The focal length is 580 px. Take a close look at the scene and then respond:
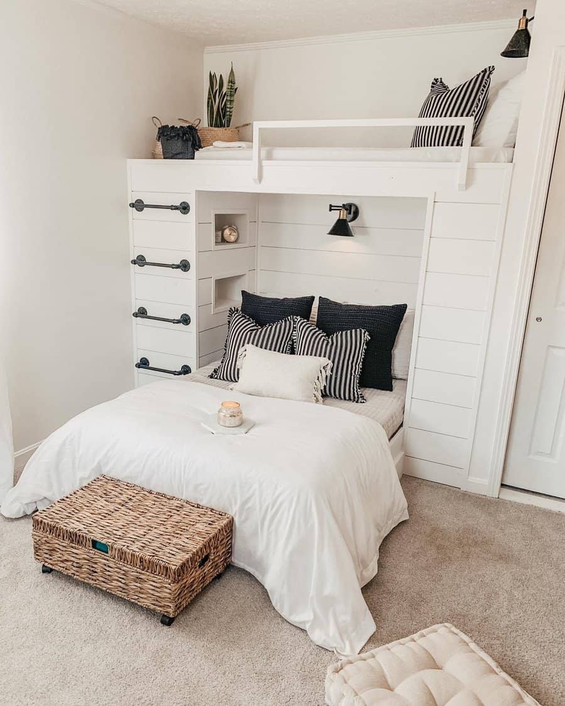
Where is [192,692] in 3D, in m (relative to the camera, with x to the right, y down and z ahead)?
(-0.27, 1.03, 1.75)

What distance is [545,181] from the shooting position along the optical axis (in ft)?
8.54

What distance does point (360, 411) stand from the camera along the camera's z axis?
9.45 ft

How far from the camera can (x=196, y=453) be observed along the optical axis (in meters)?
2.25

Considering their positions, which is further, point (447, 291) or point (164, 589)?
point (447, 291)

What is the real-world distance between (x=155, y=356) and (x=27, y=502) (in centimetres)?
132

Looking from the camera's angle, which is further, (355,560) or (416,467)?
(416,467)

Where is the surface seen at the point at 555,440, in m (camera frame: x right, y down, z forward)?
(1.38, 0.44, 2.93)

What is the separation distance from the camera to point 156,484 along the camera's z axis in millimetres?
2324

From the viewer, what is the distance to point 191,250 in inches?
133

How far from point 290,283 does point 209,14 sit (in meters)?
1.63

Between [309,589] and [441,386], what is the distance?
4.51 ft

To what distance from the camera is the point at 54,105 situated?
2.90 metres

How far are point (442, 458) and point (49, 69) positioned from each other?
280cm

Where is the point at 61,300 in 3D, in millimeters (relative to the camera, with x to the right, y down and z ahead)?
(-1197, -285, 3127)

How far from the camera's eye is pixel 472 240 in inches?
108

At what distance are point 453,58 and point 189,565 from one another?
2.95m

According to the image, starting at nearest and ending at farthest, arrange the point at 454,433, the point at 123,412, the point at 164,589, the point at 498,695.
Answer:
the point at 498,695 → the point at 164,589 → the point at 123,412 → the point at 454,433

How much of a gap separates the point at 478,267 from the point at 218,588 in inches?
72.9

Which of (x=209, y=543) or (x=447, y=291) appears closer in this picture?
(x=209, y=543)

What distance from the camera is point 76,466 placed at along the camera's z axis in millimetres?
2471

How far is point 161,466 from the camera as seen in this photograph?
2297 millimetres

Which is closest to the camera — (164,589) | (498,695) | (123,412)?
(498,695)
